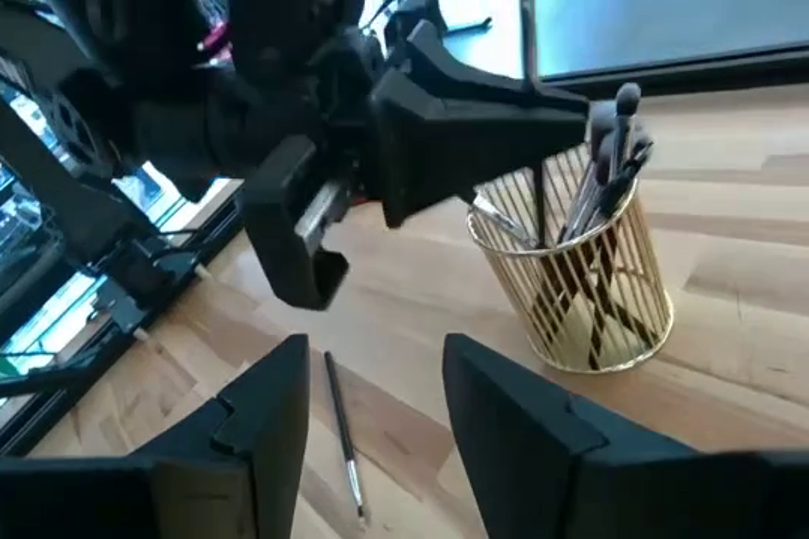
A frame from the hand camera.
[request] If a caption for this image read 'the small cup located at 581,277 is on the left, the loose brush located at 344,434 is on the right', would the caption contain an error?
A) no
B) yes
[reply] B) yes
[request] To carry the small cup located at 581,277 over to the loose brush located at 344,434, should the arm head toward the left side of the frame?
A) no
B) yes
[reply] B) yes
